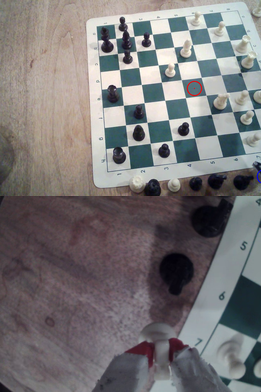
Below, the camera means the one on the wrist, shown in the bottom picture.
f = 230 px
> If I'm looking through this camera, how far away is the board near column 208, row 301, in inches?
The board near column 208, row 301 appears at a camera distance of 5 in.
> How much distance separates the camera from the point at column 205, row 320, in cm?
The camera sees the point at column 205, row 320 at a depth of 14 cm.
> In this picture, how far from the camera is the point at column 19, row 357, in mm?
The estimated depth of the point at column 19, row 357 from the camera is 174 mm.
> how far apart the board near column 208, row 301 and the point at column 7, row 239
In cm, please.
In the real scene, the board near column 208, row 301 and the point at column 7, row 239 are separated by 16 cm, point to point.
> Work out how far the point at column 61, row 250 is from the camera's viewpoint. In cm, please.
The camera sees the point at column 61, row 250 at a depth of 15 cm.
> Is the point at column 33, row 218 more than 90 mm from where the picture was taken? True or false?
true
